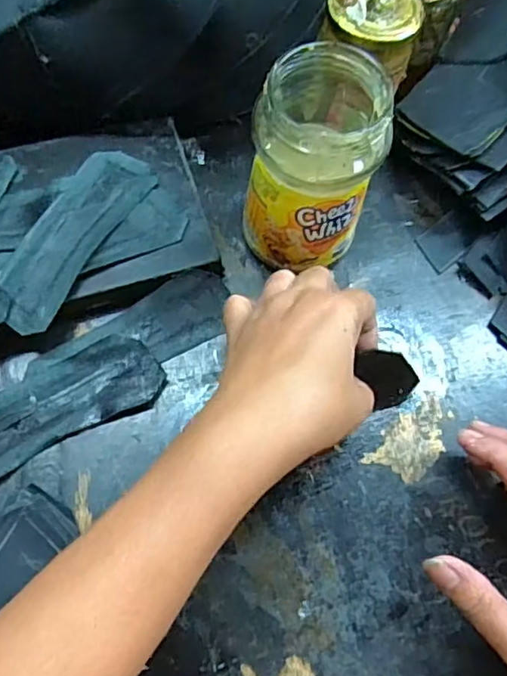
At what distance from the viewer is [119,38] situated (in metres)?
0.37

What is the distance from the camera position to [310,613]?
1.066 ft

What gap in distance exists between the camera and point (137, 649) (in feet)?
0.73

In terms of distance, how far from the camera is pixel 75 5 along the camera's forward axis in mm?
349

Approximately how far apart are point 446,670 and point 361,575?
65mm

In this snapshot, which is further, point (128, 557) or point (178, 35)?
point (178, 35)

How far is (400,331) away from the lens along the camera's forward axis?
1.310ft

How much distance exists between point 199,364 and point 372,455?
0.410 feet

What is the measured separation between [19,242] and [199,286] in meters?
0.12

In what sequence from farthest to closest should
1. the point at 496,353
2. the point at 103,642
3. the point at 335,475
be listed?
1. the point at 496,353
2. the point at 335,475
3. the point at 103,642

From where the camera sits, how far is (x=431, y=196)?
1.457 ft

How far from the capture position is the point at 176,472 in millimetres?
250

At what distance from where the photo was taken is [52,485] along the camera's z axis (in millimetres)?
345

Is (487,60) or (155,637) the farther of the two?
(487,60)

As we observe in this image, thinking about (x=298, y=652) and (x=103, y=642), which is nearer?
(x=103, y=642)

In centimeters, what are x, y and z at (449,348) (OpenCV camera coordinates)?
(13.3, 0.8, 39.7)

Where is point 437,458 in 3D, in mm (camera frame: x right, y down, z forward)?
(116, 76, 365)

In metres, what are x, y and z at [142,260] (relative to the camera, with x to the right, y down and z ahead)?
(-0.073, -0.051, 0.381)

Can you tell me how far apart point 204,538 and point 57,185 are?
0.27 meters

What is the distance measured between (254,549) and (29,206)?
267 mm

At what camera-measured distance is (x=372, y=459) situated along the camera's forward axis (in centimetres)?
36.3

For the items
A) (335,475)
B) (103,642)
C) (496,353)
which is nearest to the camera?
(103,642)

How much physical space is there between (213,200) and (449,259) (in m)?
0.18
